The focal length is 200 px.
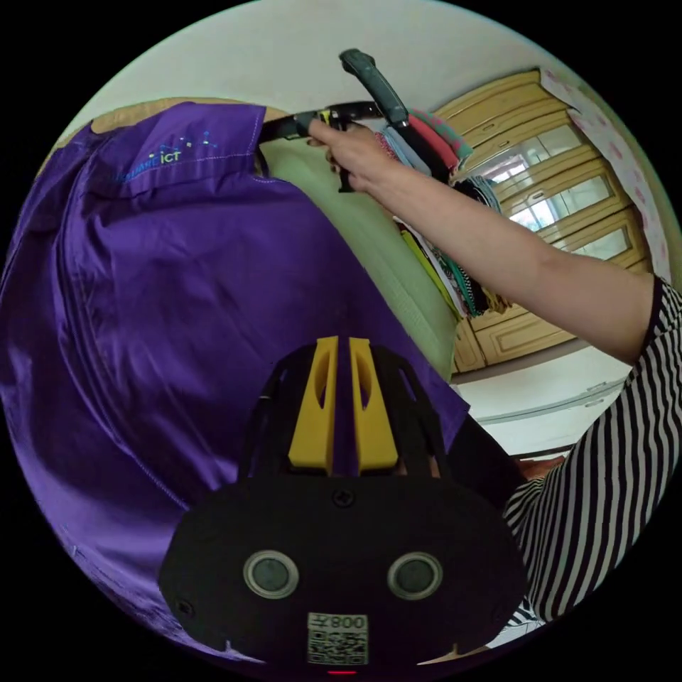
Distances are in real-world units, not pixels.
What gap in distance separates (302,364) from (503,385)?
7.117 ft

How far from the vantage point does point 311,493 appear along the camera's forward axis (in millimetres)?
47

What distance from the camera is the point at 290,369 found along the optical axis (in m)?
0.098

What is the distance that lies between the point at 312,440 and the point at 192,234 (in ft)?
0.668

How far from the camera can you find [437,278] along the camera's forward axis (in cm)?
50.9

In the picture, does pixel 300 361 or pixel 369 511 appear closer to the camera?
pixel 369 511

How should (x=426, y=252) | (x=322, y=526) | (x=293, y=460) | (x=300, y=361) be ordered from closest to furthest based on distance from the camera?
(x=322, y=526)
(x=293, y=460)
(x=300, y=361)
(x=426, y=252)

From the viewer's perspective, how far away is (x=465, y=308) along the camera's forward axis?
0.547m

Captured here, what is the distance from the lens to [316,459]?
0.063 metres

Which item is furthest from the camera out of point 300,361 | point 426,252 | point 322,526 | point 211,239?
point 426,252

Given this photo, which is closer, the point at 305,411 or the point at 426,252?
the point at 305,411

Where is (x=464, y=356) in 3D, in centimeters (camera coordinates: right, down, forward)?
(116.7, 8.5, 175.4)

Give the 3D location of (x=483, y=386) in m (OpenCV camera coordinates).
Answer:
(1.394, 0.396, 1.722)

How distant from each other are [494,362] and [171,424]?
7.085 ft

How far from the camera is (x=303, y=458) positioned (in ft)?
0.205

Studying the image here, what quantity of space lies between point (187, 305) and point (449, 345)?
0.539m

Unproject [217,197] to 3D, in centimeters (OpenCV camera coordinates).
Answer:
(-14.0, -16.3, 15.4)

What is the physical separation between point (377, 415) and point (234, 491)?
58 millimetres

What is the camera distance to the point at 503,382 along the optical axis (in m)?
1.549

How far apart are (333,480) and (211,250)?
0.202m

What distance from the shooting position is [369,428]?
0.240ft

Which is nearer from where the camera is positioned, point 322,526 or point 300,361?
point 322,526

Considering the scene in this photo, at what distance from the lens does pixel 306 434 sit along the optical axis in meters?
0.071
